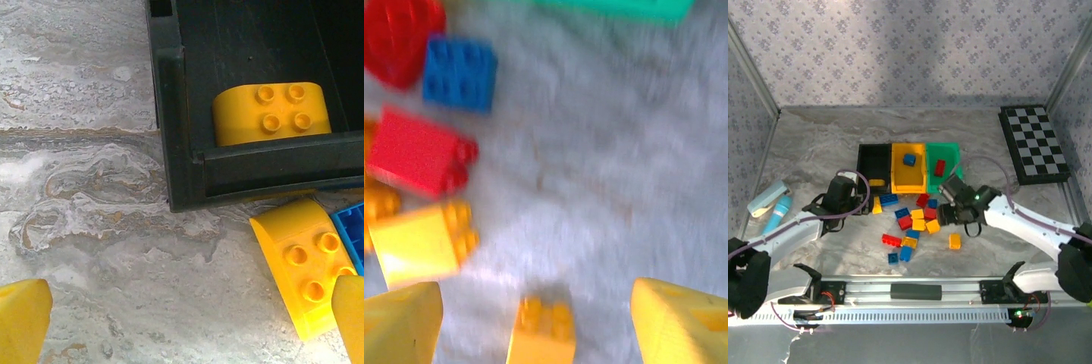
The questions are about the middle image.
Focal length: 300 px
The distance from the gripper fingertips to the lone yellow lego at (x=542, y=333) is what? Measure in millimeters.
65 millimeters.
